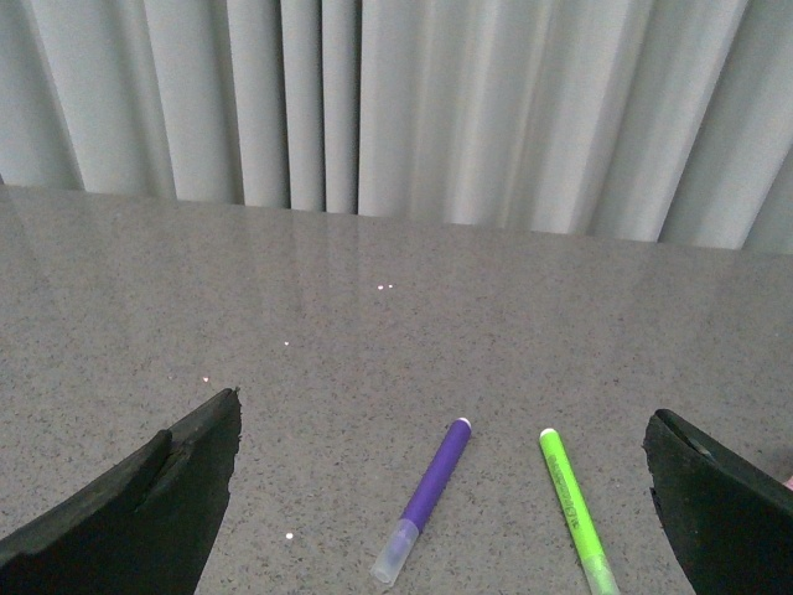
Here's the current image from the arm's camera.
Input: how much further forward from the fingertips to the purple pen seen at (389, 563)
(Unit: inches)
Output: It's 3.9 in.
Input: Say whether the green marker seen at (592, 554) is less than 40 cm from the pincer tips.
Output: yes
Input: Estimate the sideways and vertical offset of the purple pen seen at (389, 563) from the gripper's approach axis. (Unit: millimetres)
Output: Move the gripper 12 mm left and 209 mm down.
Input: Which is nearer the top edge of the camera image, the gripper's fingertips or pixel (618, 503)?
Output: The gripper's fingertips are closer to the top edge than pixel (618, 503).
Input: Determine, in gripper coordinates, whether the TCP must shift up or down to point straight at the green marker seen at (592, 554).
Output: Shift down.
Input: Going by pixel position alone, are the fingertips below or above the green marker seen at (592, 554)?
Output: In the photo, the fingertips are above the green marker seen at (592, 554).
